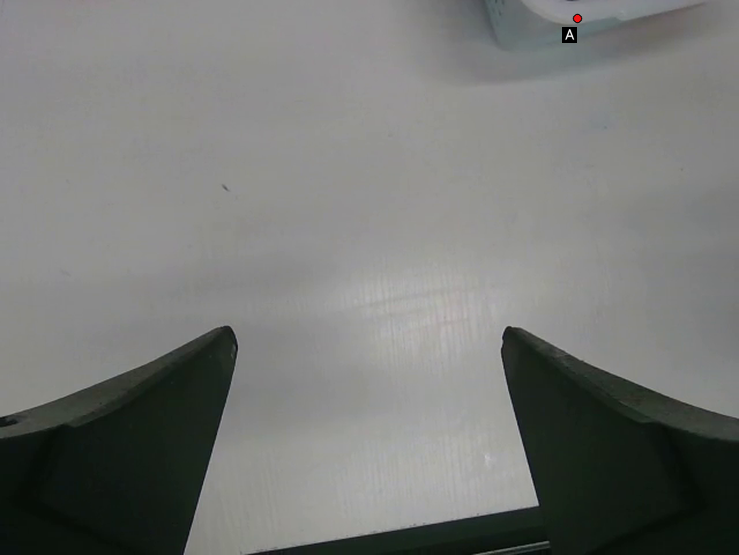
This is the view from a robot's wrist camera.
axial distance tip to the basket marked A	8.6 inches
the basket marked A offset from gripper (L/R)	right 5.0 inches
